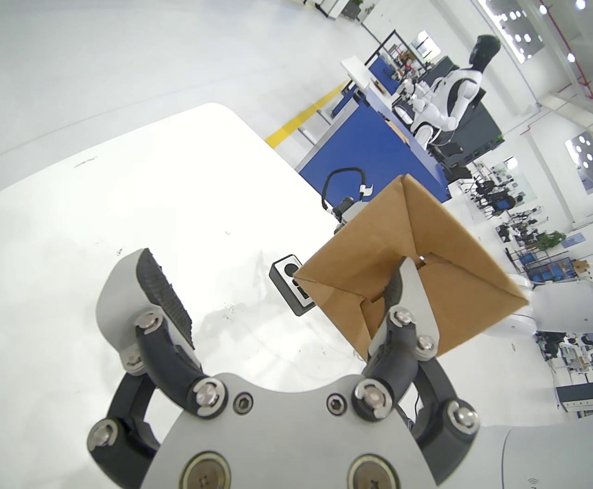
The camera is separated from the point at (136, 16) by 1.531 metres.
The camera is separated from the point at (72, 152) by 0.911 metres.
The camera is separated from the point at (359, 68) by 1.951 metres.
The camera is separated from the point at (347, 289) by 0.132 metres.
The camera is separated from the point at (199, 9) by 2.134 metres.
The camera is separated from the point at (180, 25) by 1.804 metres.
